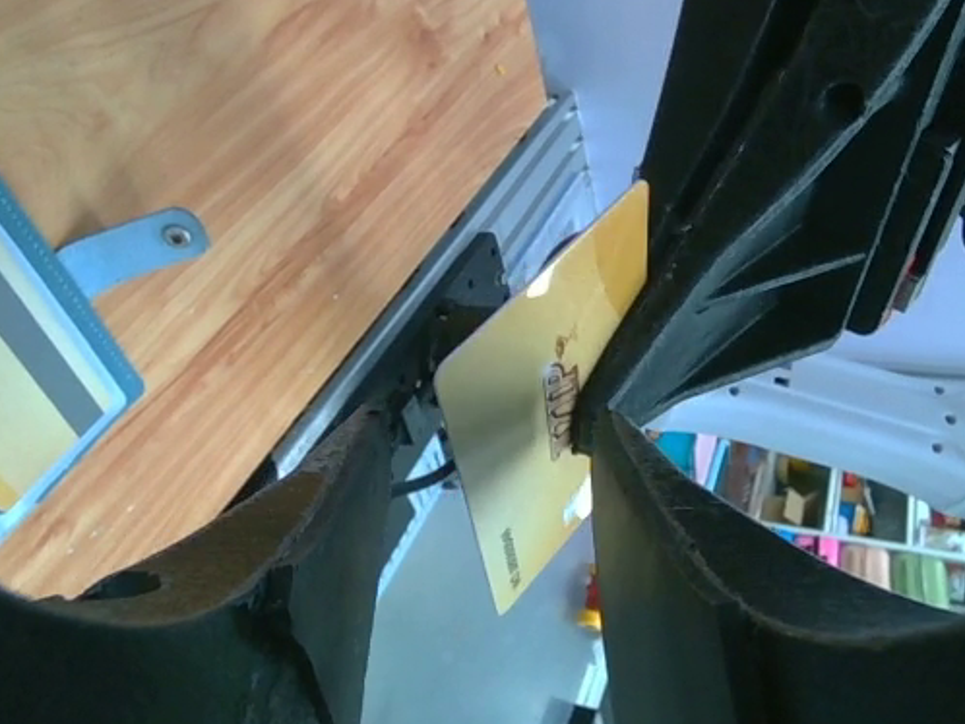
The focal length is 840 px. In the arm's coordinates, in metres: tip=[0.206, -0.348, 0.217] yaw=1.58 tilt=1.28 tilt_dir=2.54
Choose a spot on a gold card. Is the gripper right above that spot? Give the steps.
Gold card: at (510, 378)
Going straight down, the gripper lands at: (491, 421)
Offset right in the picture ≈ -0.009 m (measured in the arm's xy plane; from this camera angle, the point appears right of the landing spot)
Offset up in the picture ≈ 0.008 m
Picture right, in the arm's axes = (cos(yaw), sin(yaw)) = (cos(1.58), sin(1.58)) = (-0.009, 1.000)
Picture up, in the arm's axes = (-sin(yaw), cos(yaw)) = (-1.000, -0.009)
Move = offset right × picture right + offset up × picture up = -0.009 × (-0.009, 1.000) + 0.008 × (-1.000, -0.009) = (-0.008, -0.009) m
Target = tip + move = (0.206, -0.348) + (-0.008, -0.009) = (0.198, -0.357) m
Length of the move = √((-0.008)² + (-0.009)²) = 0.012 m
Lined up (within 0.02 m)? 0.012 < 0.02, so yes
